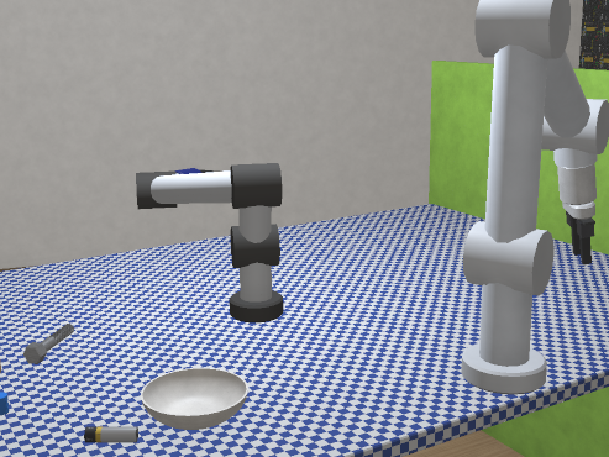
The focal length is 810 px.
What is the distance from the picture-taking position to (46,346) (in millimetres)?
1387

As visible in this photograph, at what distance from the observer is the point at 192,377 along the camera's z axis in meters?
1.24

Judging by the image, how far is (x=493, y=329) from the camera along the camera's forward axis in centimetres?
125.7

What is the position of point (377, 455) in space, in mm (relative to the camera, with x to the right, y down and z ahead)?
(97, 304, 1107)

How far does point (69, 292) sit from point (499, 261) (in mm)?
939

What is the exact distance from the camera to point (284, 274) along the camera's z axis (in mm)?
1823

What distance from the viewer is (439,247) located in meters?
2.02

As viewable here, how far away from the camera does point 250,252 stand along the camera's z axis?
151.2 centimetres

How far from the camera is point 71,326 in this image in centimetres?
146.8

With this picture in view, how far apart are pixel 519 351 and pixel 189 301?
689 millimetres

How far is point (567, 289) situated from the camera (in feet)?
5.61

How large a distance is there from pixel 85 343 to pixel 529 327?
758mm

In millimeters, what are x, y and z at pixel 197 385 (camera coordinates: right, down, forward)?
(-163, 238, 1238)

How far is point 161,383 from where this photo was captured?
121.7 cm

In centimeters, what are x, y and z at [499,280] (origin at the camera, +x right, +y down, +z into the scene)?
(29.1, 7.8, 122.8)
